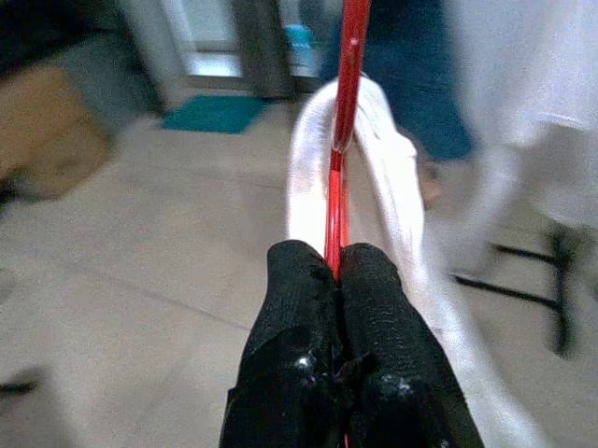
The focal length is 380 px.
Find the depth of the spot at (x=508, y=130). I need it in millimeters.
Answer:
Maybe 561 mm.
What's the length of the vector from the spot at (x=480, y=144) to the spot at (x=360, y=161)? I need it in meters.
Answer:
About 0.594 m apart.
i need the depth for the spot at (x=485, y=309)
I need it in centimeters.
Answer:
Depth: 90.8 cm.
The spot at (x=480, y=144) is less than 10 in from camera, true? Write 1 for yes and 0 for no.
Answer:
0
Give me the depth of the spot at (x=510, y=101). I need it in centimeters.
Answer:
It's 55.7 cm away.
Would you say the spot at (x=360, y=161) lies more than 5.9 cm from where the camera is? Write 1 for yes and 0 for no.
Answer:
1
